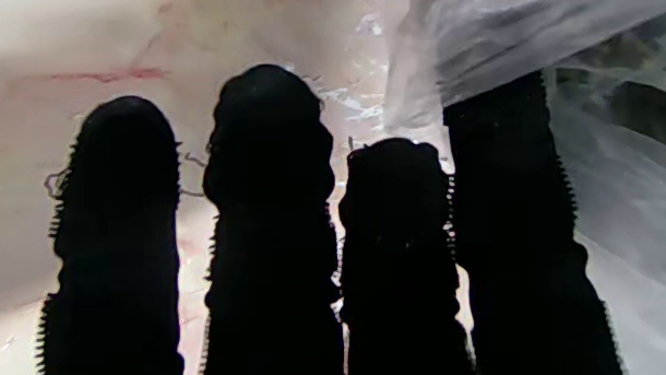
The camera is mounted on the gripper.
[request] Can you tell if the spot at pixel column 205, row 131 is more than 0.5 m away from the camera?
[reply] No.
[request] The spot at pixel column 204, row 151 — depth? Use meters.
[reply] 0.221
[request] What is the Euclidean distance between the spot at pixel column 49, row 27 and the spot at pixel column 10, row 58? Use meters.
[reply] 0.012
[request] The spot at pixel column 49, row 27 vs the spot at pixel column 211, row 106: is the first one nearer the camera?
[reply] Yes.
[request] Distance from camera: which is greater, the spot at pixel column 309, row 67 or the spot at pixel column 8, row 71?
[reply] spot at pixel column 309, row 67
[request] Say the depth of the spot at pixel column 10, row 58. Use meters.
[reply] 0.153
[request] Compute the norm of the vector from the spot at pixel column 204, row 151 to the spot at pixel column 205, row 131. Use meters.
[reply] 0.008
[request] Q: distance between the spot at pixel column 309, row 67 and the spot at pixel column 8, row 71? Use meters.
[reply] 0.119
